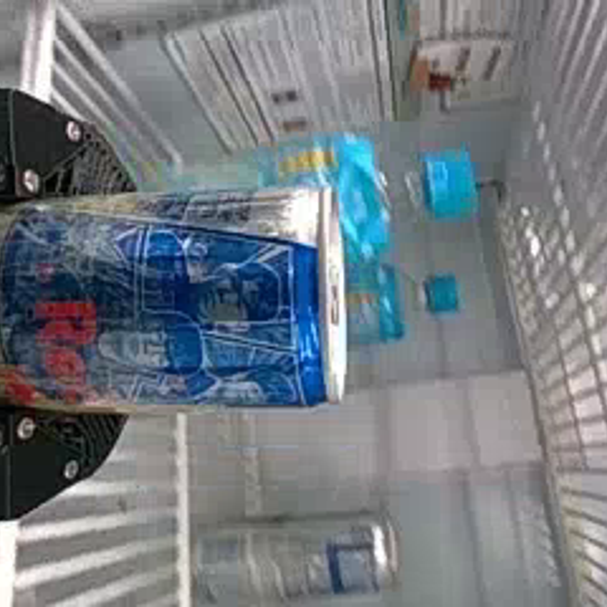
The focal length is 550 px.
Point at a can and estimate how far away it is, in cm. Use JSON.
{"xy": [125, 302], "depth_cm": 11.6}
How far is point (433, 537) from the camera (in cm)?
50.4
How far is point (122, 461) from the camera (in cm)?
31.2
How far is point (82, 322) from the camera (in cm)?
11.8
